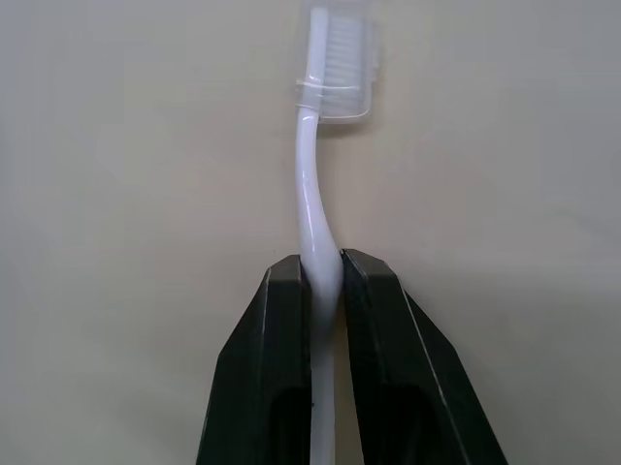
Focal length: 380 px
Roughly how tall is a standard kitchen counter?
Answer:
About 90 cm (36 inches)
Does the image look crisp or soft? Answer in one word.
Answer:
Soft
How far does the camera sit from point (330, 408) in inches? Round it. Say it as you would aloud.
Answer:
three inches
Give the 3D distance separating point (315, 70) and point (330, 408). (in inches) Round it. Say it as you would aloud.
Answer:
three inches
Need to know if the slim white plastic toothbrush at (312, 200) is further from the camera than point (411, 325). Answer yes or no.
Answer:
yes
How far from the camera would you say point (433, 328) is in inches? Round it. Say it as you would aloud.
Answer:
three inches
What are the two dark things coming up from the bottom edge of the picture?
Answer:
They are the black fingers of a gripper.
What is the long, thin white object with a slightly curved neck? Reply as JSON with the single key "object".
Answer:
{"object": "toothbrush"}
